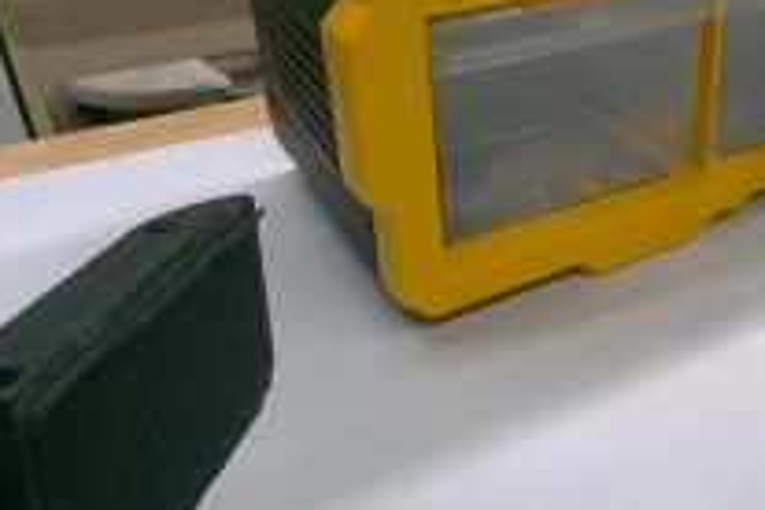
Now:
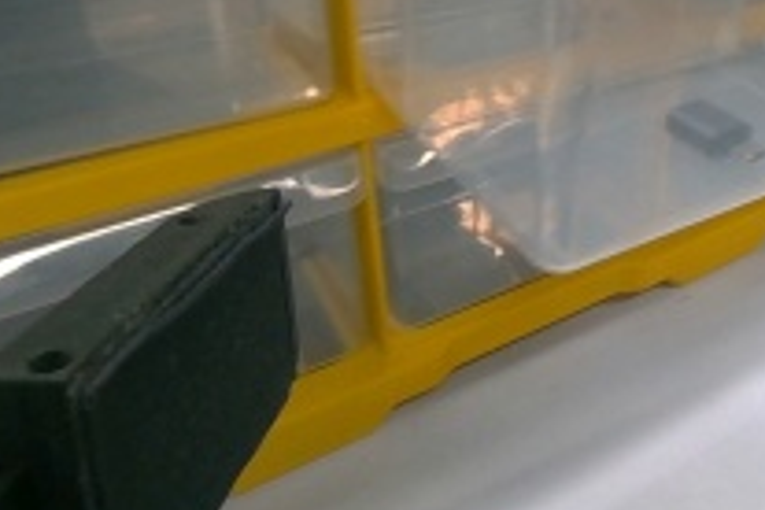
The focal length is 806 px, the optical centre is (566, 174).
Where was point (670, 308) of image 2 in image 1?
out of view
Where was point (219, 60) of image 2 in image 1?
out of view
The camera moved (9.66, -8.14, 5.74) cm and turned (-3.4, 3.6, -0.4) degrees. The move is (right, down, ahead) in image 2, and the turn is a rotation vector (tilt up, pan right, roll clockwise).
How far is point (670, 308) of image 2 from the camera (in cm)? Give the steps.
Match in image 1: out of view, so can't triangulate
Depth by eye ~ 33.6 cm
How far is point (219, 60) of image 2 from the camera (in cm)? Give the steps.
Match in image 1: out of view, so can't triangulate
Depth by eye ~ 20.0 cm
